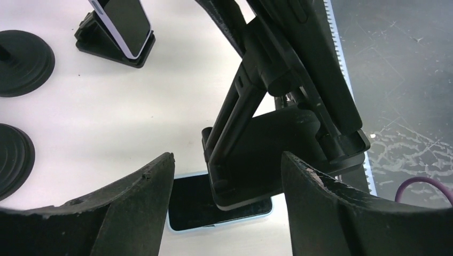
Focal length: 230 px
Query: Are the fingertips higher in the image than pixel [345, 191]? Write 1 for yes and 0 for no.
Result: 1.
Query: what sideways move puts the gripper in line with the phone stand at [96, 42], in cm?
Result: It's 21 cm left.
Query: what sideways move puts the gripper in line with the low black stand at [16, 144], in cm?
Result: It's 29 cm left.
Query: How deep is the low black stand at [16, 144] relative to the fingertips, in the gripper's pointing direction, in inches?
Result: 4 in along the approach axis.
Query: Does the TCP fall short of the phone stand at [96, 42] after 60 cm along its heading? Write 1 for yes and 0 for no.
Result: 0
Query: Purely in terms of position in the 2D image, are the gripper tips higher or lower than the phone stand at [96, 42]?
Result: In the 2D image, the gripper tips appear lower than the phone stand at [96, 42].
